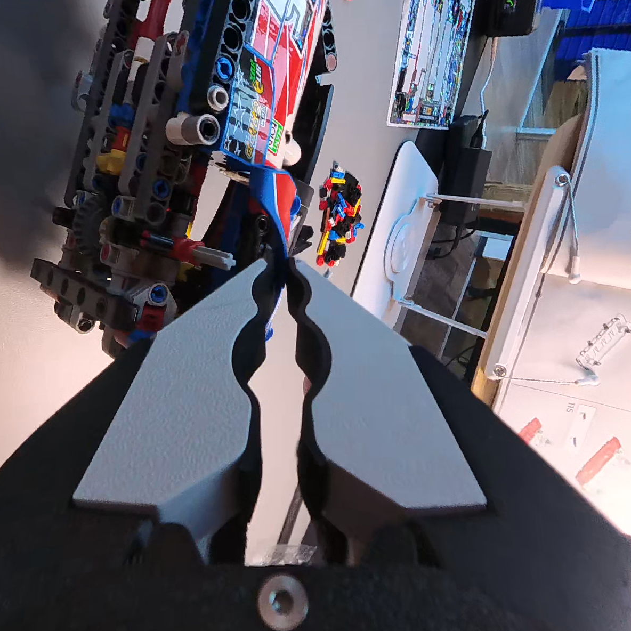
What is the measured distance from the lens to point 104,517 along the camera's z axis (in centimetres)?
6.1

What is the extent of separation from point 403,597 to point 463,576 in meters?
0.010

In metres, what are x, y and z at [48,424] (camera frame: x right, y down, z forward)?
(-0.048, 0.019, 0.073)

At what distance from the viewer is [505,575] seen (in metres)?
0.059

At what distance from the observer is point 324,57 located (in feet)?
0.538

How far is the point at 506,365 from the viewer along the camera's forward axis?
448mm

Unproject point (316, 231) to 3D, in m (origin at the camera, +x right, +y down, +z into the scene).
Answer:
(-0.002, -0.079, 0.395)

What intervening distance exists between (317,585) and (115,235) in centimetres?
11.7

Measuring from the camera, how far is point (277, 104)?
0.430 ft

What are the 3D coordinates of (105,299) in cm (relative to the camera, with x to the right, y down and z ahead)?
(-6.7, -0.5, 13.0)

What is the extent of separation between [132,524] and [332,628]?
0.101ft

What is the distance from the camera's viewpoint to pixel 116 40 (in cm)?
15.8

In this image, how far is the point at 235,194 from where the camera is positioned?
143 millimetres

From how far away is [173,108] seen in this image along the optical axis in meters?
0.120

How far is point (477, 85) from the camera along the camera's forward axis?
638 mm
